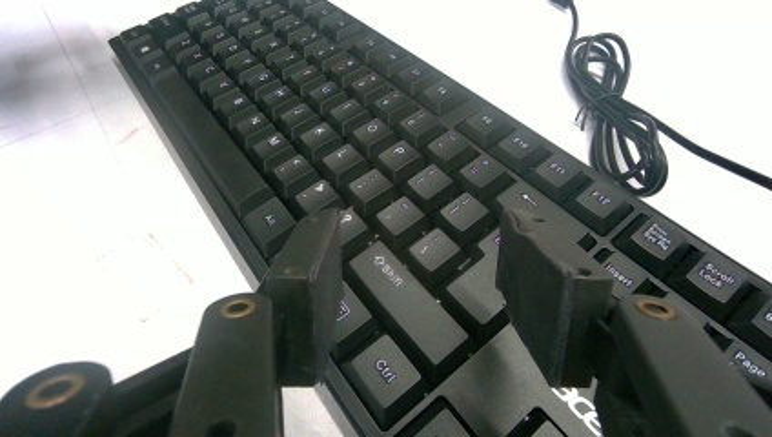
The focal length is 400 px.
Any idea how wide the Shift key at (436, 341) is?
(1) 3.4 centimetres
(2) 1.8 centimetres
(2)
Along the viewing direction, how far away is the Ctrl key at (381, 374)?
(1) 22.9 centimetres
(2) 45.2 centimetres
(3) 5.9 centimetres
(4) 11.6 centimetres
(4)
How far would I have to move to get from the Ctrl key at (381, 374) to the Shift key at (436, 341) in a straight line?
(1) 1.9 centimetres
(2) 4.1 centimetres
(1)
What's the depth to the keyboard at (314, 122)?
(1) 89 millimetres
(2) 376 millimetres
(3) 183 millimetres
(3)
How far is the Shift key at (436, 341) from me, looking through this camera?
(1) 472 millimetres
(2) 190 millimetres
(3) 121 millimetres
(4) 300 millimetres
(3)
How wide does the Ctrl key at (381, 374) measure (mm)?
17 millimetres
